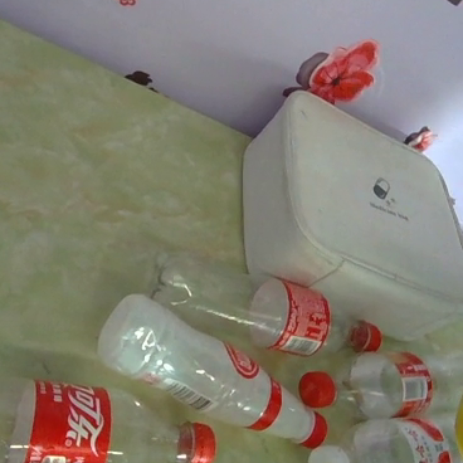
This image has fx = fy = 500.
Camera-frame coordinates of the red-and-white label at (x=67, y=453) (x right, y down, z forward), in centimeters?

[-8.1, 13.1, 27.6]

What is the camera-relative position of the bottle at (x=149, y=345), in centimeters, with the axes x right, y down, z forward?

[-4.3, 8.6, 33.8]

